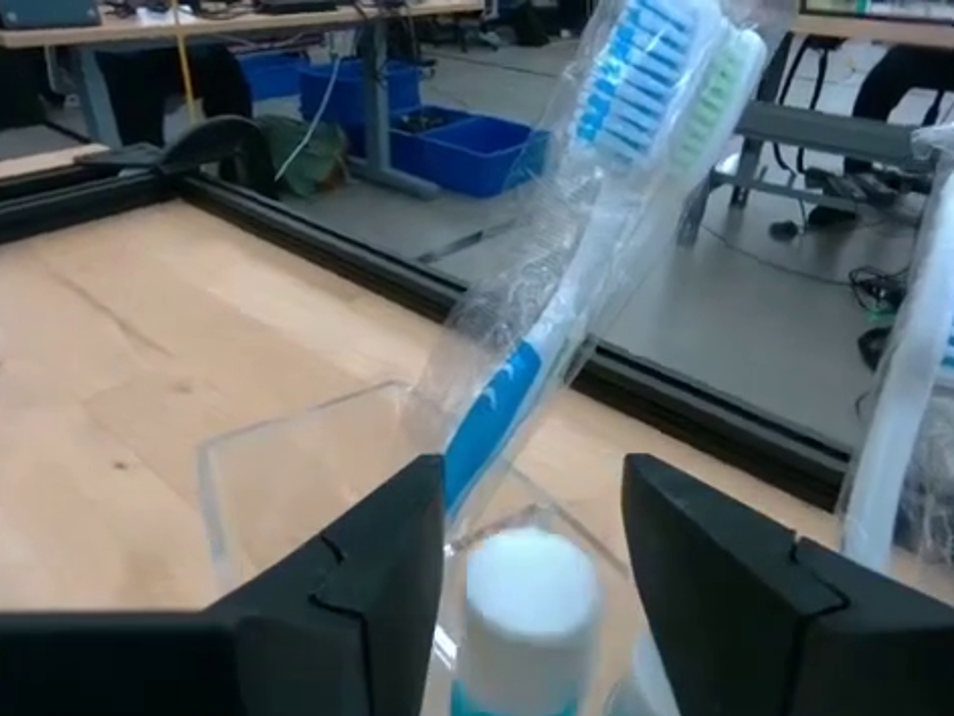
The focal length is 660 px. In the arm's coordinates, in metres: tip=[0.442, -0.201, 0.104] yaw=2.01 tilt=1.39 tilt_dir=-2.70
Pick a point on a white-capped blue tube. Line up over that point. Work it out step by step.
White-capped blue tube: pixel (528, 628)
Going straight down, the gripper lands: below the picture
Error right in the picture ≈ -0.002 m
Error up in the picture ≈ -0.026 m (as if seen from straight overhead; perspective puts the point's pixel above the landing spot)
Picture right, in the arm's axes = (cos(yaw), sin(yaw)) = (cos(2.01), sin(2.01)) = (-0.425, 0.905)
Picture up, in the arm's axes = (-sin(yaw), cos(yaw)) = (-0.905, -0.425)
Move = error right × picture right + error up × picture up = -0.002 × (-0.425, 0.905) + (-0.026) × (-0.905, -0.425) = (0.024, 0.009) m
New position = tip + move = (0.442, -0.201) + (0.024, 0.009) = (0.466, -0.192) m
Distance to move = √(0.024² + 0.009²) = 0.026 m
Lined up already (within 0.02 m)? 0.026 ≥ 0.02, so no
